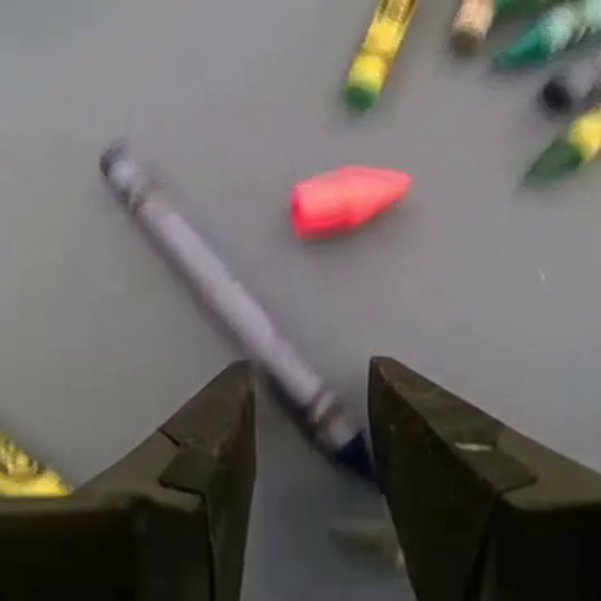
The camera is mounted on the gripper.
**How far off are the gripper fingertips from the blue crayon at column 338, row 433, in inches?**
0.4 inches

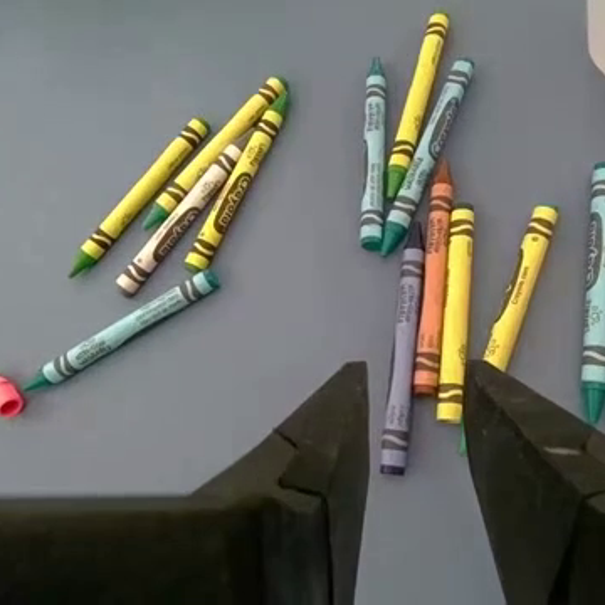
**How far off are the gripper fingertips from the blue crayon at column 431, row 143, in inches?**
5.3 inches

